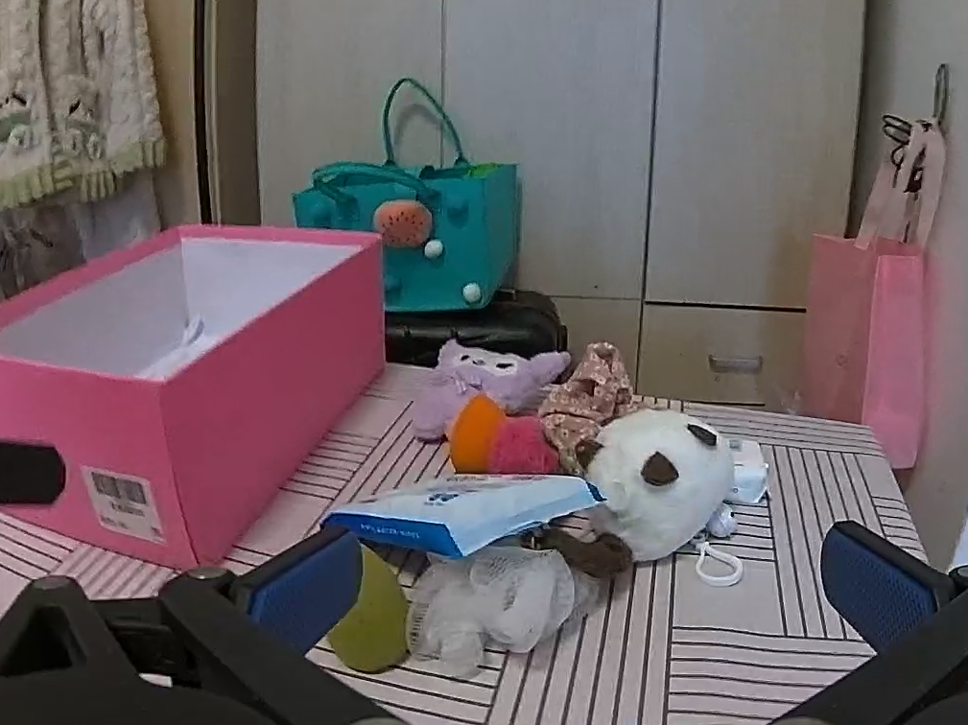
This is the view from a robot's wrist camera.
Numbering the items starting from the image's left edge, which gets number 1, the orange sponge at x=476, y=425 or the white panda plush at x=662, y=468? the orange sponge
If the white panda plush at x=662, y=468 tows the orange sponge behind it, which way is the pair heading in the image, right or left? right
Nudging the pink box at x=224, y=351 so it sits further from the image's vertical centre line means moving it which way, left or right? left
